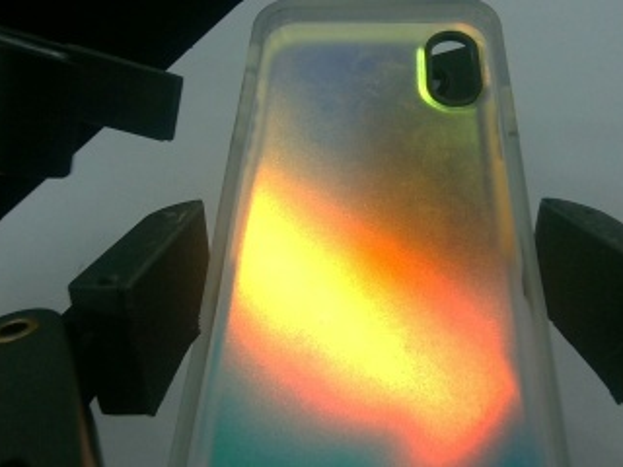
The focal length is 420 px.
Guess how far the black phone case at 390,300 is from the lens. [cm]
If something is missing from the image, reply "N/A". N/A
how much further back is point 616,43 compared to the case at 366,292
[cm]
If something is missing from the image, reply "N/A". 14.3
